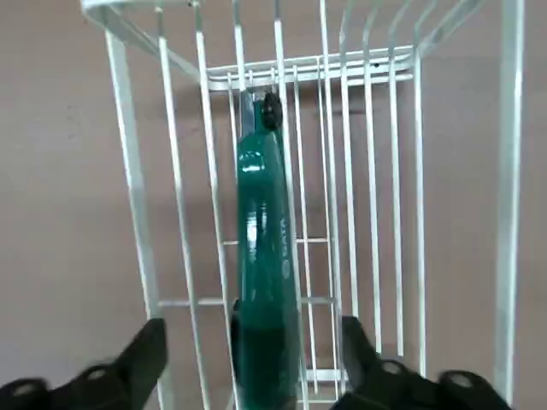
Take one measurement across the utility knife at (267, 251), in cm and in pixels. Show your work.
True span ~ 2.4 cm
Opposite edges: (238, 251), (291, 251)
Apparent span = 291 - 238 = 53 px
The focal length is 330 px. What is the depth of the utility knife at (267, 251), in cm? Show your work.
Depth = focal length * true span / apparent span = 330 * 2.4 / 53 = 14.9 cm
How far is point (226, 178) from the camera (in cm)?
31.7
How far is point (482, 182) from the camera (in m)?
0.290
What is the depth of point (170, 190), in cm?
32.6
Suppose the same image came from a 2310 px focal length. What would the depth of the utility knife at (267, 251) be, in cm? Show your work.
Depth = focal length * true span / apparent span = 2310 * 2.4 / 53 = 104.6 cm
